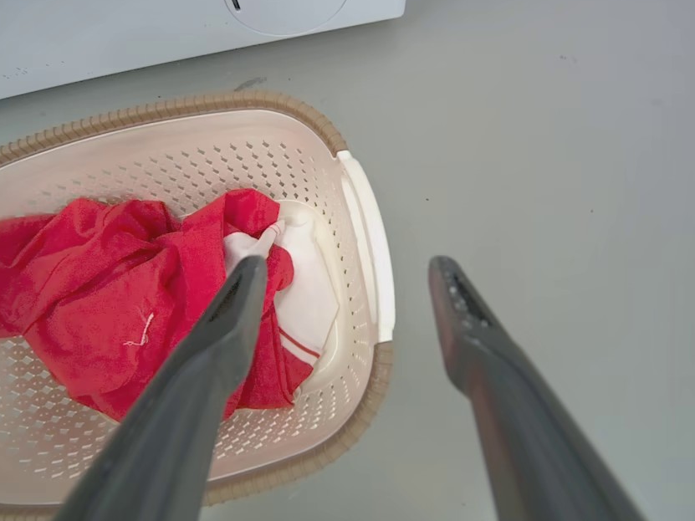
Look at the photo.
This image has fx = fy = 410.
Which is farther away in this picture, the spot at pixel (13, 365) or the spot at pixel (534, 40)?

Comparing the spot at pixel (534, 40) and the spot at pixel (13, 365), the more distant object is the spot at pixel (534, 40).

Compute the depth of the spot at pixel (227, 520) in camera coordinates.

The distance from the camera to the spot at pixel (227, 520) is 0.36 meters.

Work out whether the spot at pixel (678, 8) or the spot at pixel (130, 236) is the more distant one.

Looking at the spot at pixel (678, 8) and the spot at pixel (130, 236), the one further back is the spot at pixel (678, 8).

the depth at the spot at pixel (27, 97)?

The distance between the camera and the spot at pixel (27, 97) comes out to 0.46 meters.

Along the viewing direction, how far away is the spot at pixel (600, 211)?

Relative to the camera, the spot at pixel (600, 211) sits at a depth of 0.40 meters.

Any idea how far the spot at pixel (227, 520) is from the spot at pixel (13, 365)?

distance from the spot at pixel (227, 520) to the spot at pixel (13, 365) is roughly 0.22 meters

